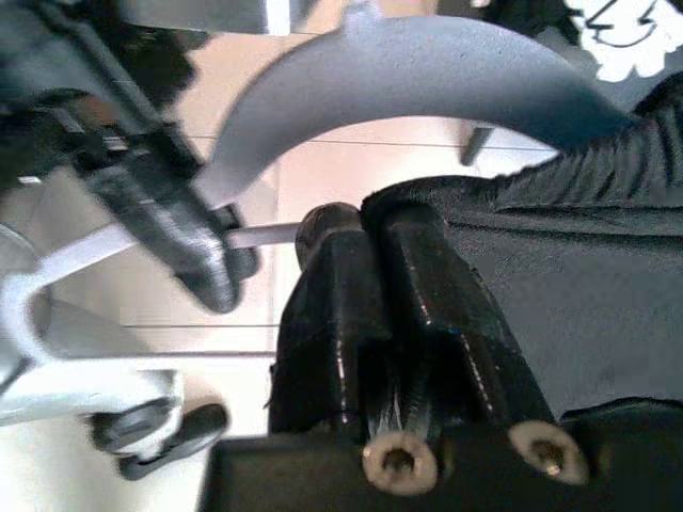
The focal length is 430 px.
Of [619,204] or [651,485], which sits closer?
[651,485]

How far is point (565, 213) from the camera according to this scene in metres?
0.102

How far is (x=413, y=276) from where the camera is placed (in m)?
0.066

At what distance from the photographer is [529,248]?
0.106 meters

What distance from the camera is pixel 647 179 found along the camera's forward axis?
0.329ft

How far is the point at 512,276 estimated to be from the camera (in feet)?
0.354

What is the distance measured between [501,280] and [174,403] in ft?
1.499

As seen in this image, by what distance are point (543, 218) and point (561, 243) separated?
1.1cm

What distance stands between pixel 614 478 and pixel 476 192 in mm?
63

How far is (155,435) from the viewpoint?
1.544ft

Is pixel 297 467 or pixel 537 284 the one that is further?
pixel 537 284

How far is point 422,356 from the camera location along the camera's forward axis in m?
0.063

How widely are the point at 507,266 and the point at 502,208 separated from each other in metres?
0.016

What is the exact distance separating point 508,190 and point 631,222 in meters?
0.032

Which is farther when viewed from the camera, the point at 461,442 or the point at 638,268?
the point at 638,268

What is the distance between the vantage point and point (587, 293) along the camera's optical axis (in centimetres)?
11.5

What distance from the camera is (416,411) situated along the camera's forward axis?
0.066m

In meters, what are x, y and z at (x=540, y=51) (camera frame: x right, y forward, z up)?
(0.061, 0.126, 0.059)

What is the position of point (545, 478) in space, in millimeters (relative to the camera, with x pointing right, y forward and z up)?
(27, 54, -30)

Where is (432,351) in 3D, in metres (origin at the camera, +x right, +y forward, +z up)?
(0.014, 0.063, -0.015)
